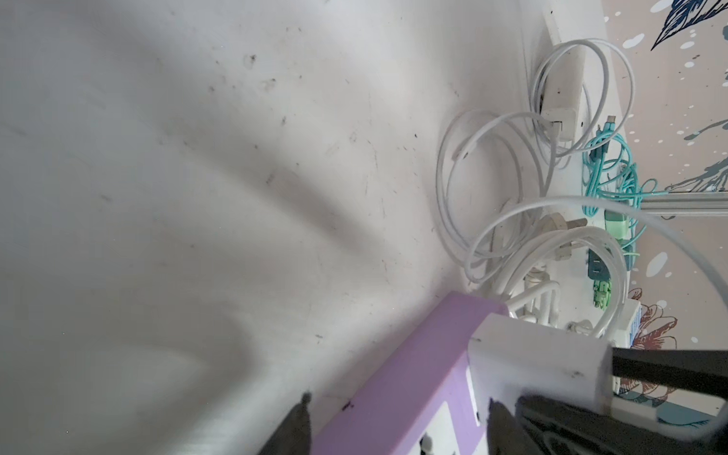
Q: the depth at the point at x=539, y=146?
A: 274 millimeters, roughly.
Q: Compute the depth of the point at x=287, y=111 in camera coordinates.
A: The camera is 113 millimeters from the point at x=287, y=111.
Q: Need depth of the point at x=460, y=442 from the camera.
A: I'd estimate 138 millimeters.
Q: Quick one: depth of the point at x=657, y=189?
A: The point at x=657, y=189 sits about 720 millimeters away.
